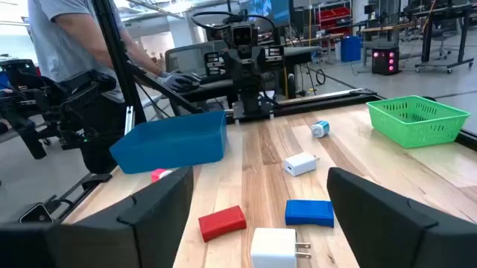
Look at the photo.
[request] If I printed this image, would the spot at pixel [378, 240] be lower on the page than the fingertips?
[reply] Yes.
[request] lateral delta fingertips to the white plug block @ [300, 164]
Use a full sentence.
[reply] The lateral shift required before the jaws line up with the white plug block @ [300, 164] is 9.8 cm right.
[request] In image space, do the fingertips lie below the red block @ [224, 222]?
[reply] No.
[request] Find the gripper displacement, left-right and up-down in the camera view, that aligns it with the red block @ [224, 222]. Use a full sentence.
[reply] To center the red block @ [224, 222] on the tool axis, the gripper moves 3.0 cm left and 17.1 cm down.
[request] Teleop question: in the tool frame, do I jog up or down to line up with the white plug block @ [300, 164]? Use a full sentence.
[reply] For pointing at the white plug block @ [300, 164], the required vertical shift in the tool frame is down.
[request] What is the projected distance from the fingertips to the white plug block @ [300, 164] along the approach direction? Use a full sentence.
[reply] The forward distance from the fingertips along the tool axis to the white plug block @ [300, 164] is 28.7 cm.
